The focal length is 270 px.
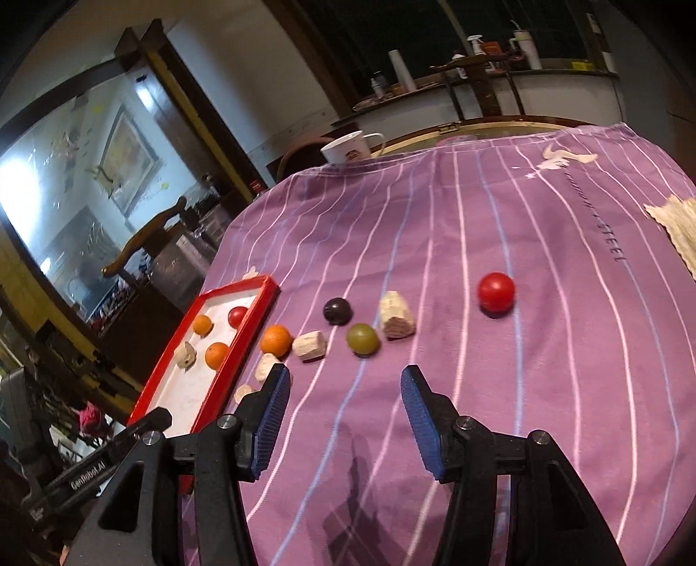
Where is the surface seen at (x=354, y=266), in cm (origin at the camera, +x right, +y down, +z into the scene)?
(1.2, -4.0, 32.1)

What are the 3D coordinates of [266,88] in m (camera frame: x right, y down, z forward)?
(-0.537, -1.458, 1.352)

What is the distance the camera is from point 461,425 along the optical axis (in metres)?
0.07

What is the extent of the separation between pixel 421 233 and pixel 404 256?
0.138ft

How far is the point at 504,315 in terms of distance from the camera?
7.24 inches

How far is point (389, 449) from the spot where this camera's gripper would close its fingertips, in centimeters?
7.3

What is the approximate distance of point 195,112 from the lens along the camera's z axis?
4.130 ft

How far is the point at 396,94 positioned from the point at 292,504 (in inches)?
70.37

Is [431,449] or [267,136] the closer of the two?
[431,449]

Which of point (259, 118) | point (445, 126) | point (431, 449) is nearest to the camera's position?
point (431, 449)

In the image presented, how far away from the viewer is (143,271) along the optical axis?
1.09 meters

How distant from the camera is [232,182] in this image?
1544mm

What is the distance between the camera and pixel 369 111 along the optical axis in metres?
1.33

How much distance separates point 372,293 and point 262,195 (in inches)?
17.03

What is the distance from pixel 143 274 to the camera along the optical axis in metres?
1.12

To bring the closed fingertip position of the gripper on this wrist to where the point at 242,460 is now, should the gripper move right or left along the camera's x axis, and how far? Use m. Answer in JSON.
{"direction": "left", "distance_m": 0.030}

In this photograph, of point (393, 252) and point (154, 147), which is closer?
point (393, 252)

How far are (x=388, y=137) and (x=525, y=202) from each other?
1.49 m

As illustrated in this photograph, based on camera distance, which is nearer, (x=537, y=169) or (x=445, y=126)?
(x=537, y=169)

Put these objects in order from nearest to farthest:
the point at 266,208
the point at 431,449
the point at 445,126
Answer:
the point at 431,449
the point at 266,208
the point at 445,126

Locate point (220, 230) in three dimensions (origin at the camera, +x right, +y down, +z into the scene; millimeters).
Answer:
(-350, -198, 681)

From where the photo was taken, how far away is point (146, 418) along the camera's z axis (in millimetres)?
148

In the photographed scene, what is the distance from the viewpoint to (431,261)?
264mm

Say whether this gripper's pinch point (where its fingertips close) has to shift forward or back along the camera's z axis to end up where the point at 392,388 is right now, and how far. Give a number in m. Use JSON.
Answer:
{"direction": "forward", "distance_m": 0.061}

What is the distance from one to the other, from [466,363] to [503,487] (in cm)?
9.3

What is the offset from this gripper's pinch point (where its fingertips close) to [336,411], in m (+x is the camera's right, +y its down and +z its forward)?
(-0.007, 0.051, 0.068)

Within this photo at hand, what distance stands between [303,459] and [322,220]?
15.18 inches
